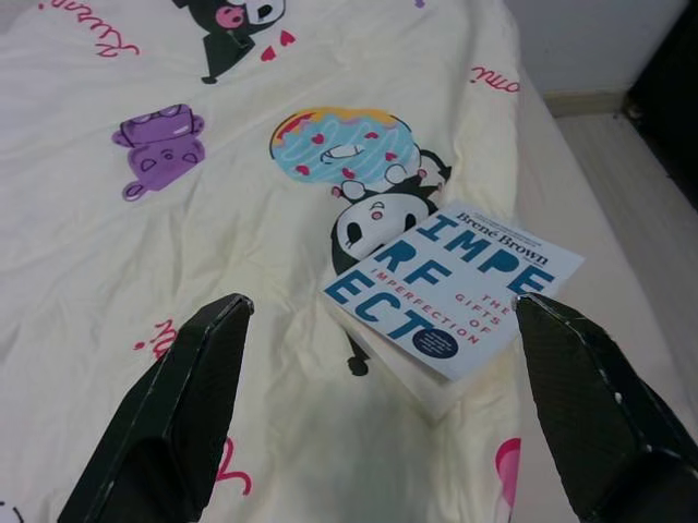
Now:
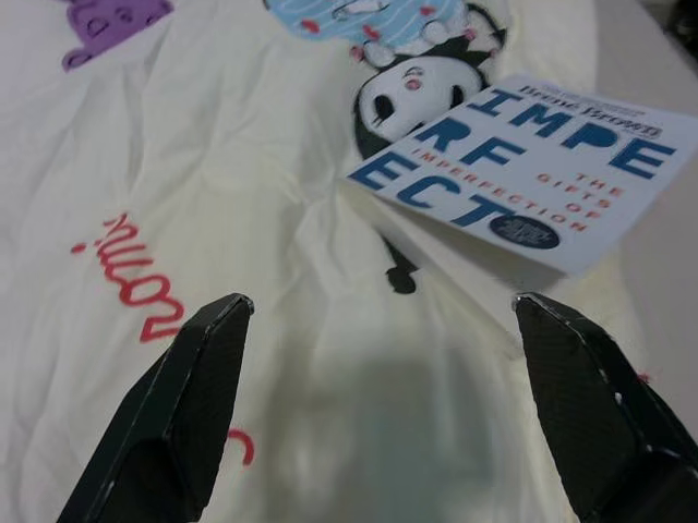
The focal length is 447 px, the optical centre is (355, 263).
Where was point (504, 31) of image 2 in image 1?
[450, 167]
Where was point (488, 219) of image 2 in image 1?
[413, 332]
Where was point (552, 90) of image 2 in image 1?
[480, 218]
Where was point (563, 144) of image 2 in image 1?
[479, 268]
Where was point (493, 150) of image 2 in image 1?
[428, 272]
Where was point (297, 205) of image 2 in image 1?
[288, 313]
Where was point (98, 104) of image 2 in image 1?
[152, 233]
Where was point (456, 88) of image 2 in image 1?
[410, 216]
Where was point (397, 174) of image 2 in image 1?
[358, 291]
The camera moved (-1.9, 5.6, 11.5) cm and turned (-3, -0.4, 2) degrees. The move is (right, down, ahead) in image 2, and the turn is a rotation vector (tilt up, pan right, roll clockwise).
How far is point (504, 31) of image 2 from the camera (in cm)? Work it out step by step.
In image 1: (450, 167)
Lens distortion: small
Without the rotation = (450, 167) rotated by (3, 0.4, -2) degrees = (451, 139)
Shift in y = 139 - 31 = 108 px
Pixels from centre = 139 - 263 = -124 px
Depth = (focal length × move down - pixels from centre × move ahead) / shift = (447 × 5.6 - (-124) × 11.5) / 108 = (2503.2 - (-1426)) / 108 = 3929.2 / 108 = 36.4 cm
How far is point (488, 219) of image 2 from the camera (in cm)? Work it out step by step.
In image 1: (413, 332)
Lens distortion: small
Without the rotation = (413, 332) rotated by (3, 0.4, -2) degrees = (418, 306)
Shift in y = 306 - 219 = 87 px
Pixels from centre = 306 - 263 = 43 px
Depth = (focal length × move down - pixels from centre × move ahead) / shift = (447 × 5.6 - 43 × 11.5) / 87 = (2503.2 - 494.5) / 87 = 2008.7 / 87 = 23.1 cm
